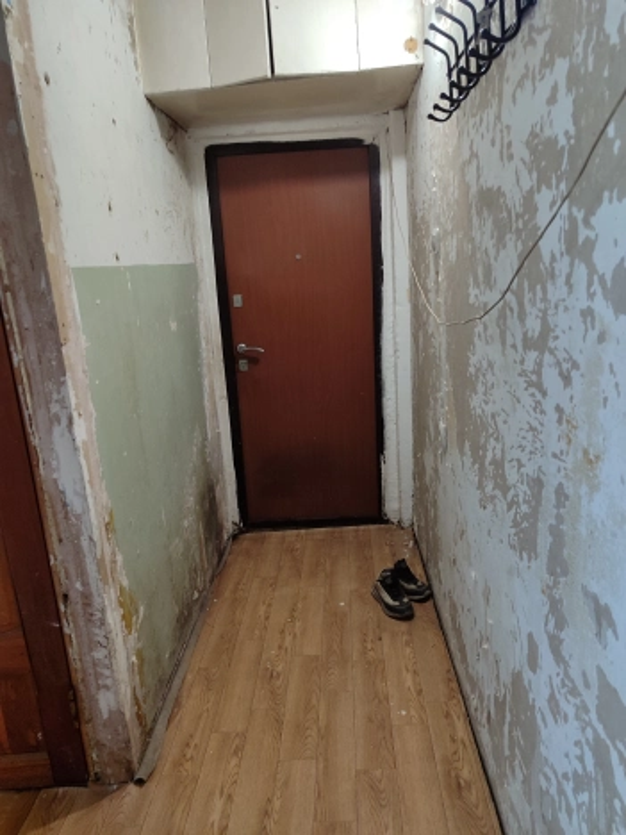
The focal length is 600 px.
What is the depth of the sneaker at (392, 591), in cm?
260.6
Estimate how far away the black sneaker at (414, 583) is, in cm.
271.4
